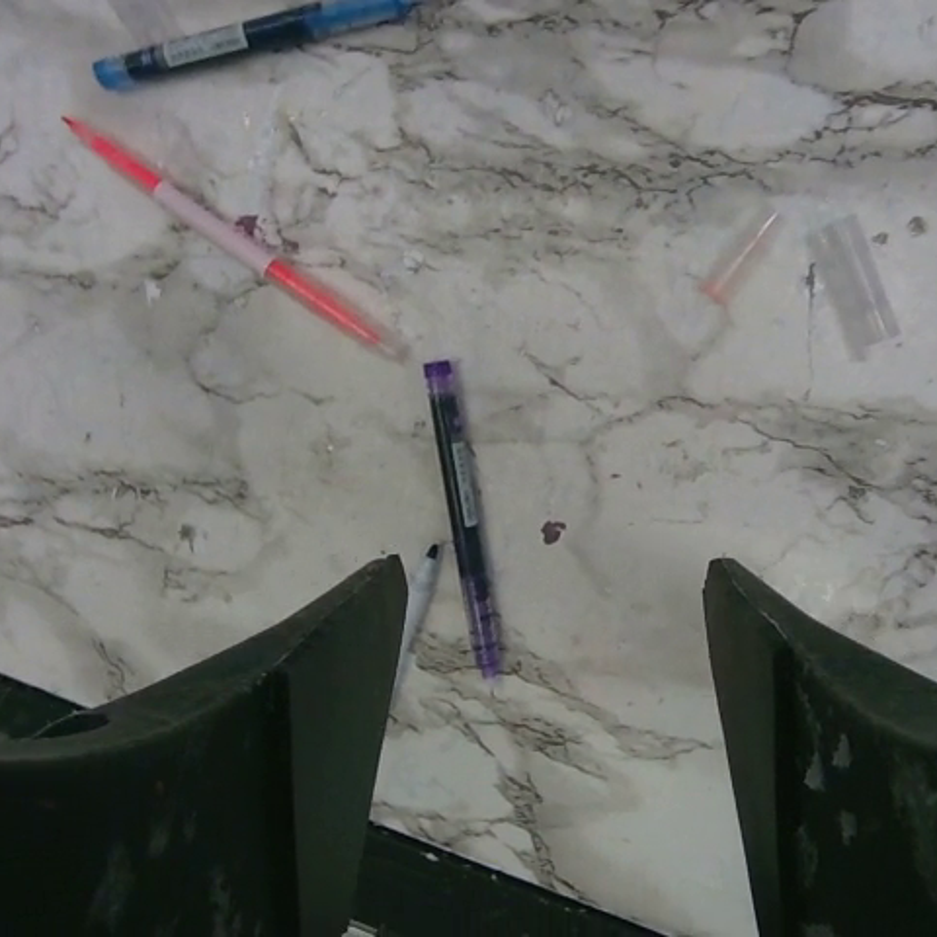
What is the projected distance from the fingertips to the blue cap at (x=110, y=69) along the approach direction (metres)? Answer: About 0.191 metres along the axis.
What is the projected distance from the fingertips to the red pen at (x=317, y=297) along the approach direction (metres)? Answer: About 0.136 metres along the axis.
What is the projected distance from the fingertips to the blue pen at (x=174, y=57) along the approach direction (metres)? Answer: About 0.190 metres along the axis.
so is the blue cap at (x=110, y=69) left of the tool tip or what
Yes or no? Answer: yes
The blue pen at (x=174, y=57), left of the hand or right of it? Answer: Left for the blue pen at (x=174, y=57).
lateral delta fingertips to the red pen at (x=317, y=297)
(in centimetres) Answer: 8.5 centimetres left.
